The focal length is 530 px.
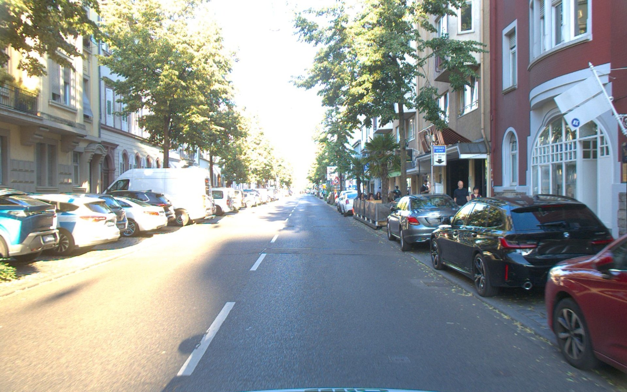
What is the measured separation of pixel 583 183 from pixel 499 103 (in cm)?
674

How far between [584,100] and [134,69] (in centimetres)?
2190

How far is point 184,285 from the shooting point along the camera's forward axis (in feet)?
29.6

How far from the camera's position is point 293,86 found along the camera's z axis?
61.6ft

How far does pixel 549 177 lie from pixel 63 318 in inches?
598

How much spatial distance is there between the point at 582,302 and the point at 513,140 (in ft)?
53.3

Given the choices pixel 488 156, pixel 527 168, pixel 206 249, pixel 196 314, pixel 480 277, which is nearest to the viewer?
pixel 196 314

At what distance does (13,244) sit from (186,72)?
1639 cm

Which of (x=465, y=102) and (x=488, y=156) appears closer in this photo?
(x=488, y=156)

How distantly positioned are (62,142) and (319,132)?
111 ft

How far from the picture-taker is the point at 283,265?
37.2ft

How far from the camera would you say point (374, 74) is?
18063mm

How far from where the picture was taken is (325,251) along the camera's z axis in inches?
564

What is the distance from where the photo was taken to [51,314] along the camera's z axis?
277 inches

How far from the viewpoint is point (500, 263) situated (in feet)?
24.3

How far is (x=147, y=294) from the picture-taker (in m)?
8.28

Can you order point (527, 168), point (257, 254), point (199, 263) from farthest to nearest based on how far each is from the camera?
point (527, 168)
point (257, 254)
point (199, 263)

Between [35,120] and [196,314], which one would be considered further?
[35,120]

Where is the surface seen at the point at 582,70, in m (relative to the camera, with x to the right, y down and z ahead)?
(6.95, -3.07, 13.89)

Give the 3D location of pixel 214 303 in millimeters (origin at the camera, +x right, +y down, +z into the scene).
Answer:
(-1472, 1492, 7477)

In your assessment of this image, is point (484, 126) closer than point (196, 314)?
No

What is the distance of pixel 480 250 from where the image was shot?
7407mm

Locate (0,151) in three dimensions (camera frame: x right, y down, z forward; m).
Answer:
(-11.56, -1.42, 19.14)
